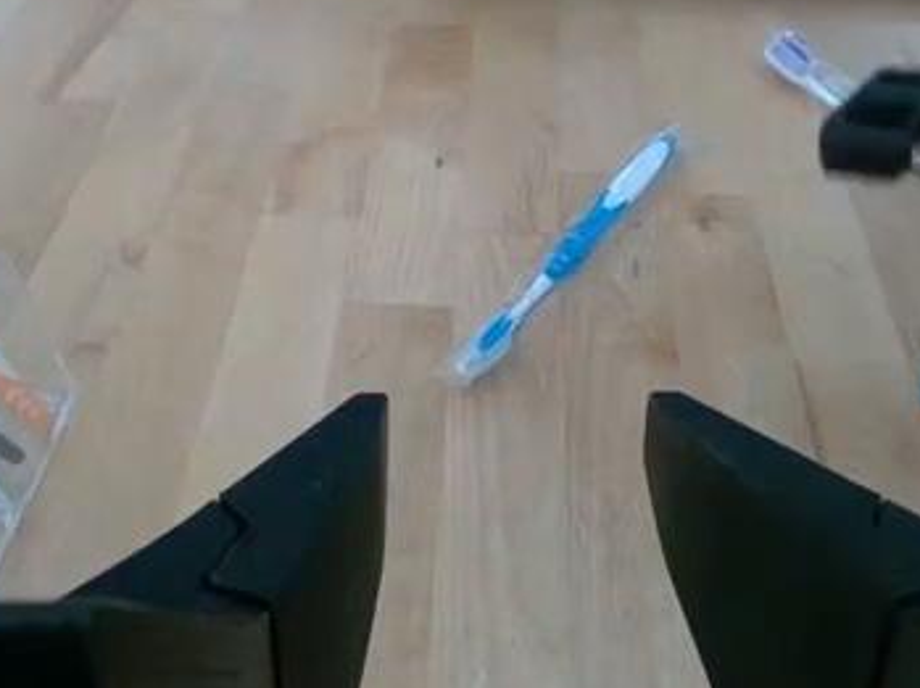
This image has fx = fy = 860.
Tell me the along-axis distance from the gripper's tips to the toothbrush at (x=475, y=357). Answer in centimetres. 20.6
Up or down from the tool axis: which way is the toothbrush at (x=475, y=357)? down
